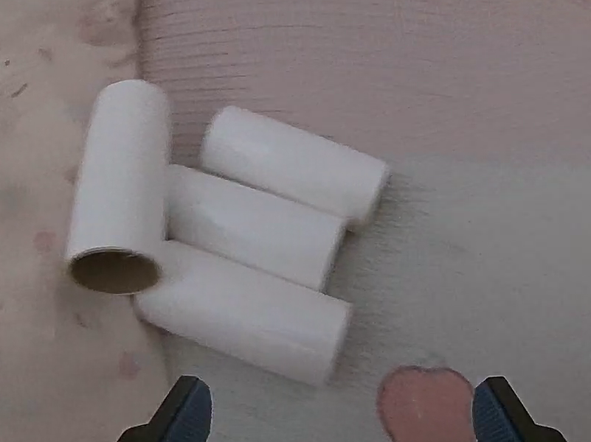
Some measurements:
### Measure longest side of the white paper roll located at 269,322.
8.1 cm

### I'm about to grab the white paper roll located at 269,322. How wide is it?
3.9 cm

### Compute the depth of the white paper roll located at 269,322 in camera coordinates.
18.6 cm

